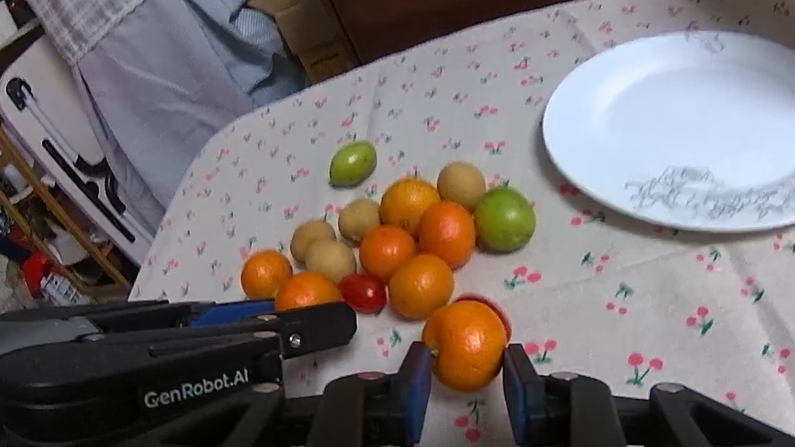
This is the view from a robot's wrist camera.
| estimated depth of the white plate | 10.3 inches. |
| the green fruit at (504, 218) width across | 1.2 inches. |
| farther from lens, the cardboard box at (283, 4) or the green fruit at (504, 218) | The cardboard box. |
